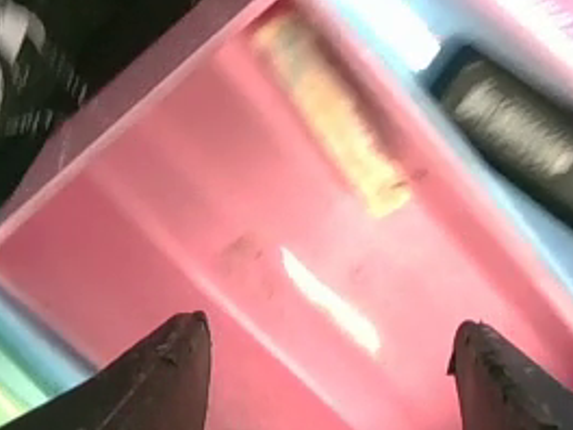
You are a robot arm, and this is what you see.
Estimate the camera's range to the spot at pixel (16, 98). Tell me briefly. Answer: Roughly 21.0 centimetres.
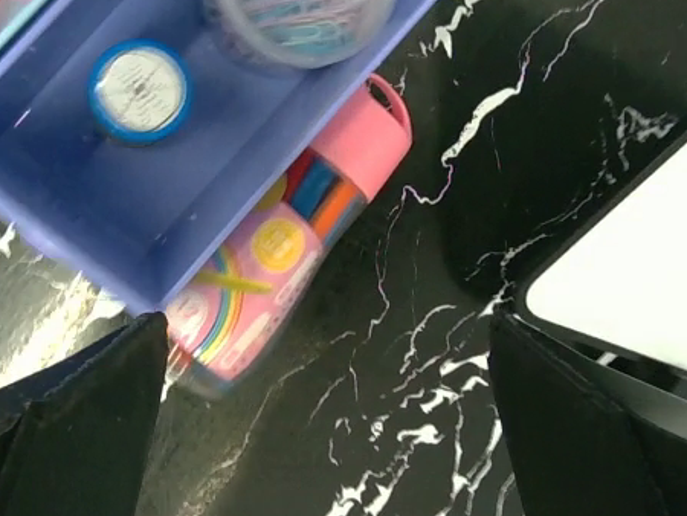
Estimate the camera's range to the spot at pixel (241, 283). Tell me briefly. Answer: Roughly 20.7 centimetres.
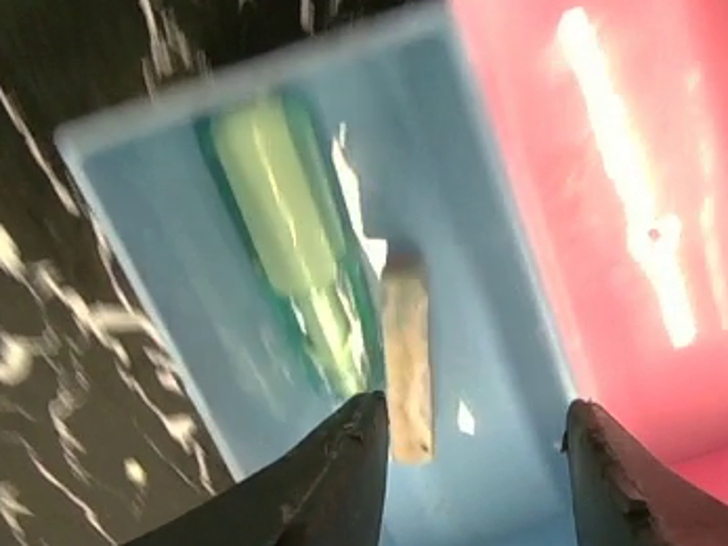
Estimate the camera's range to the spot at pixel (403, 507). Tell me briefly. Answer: Roughly 25.6 centimetres.
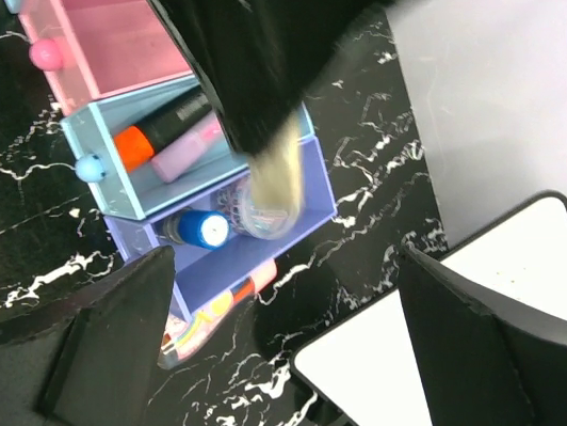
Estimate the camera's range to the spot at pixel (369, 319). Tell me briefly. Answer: Roughly 39.6 centimetres.
